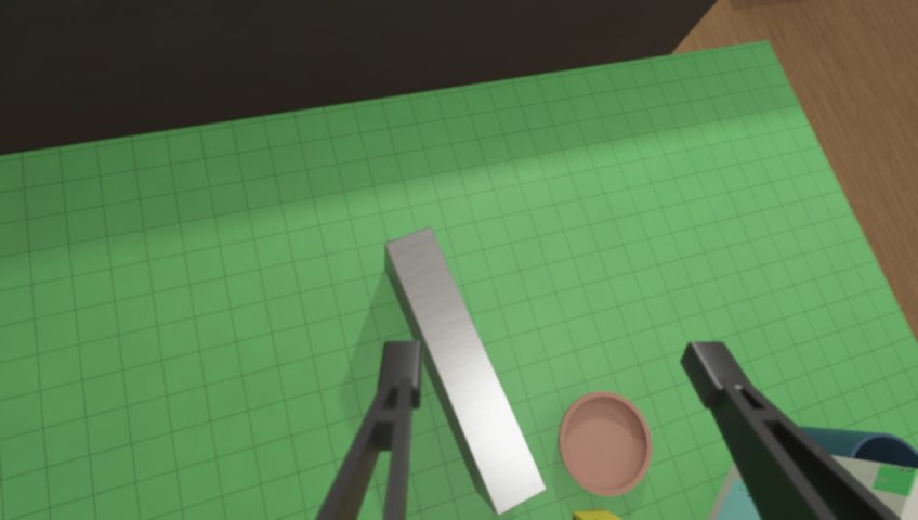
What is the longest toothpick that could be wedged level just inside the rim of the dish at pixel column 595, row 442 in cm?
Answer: ~6.7 cm.
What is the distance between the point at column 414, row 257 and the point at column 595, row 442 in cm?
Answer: ~20.7 cm.
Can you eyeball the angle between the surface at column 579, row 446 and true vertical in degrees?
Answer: ~90°.
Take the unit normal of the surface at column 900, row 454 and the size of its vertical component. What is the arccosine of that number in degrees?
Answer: ~90°.
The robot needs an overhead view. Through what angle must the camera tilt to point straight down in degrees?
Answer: ~18°.
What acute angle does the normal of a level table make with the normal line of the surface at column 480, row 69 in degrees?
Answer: ~90°.
